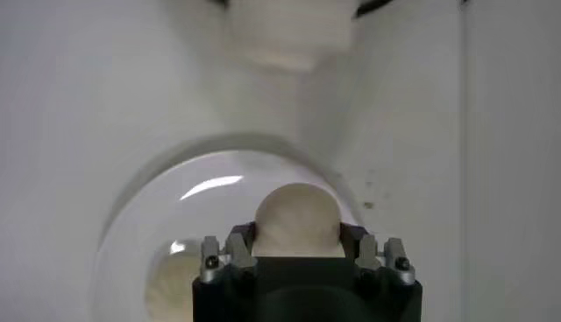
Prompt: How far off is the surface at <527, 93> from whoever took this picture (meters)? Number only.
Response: 0.392

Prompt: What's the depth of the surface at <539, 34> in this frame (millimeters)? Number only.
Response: 392

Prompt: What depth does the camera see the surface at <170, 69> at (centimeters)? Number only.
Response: 38.8

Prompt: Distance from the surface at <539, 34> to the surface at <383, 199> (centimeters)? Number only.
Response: 31.0

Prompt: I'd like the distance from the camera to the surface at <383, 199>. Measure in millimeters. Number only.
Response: 453

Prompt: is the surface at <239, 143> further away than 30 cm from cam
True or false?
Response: True.

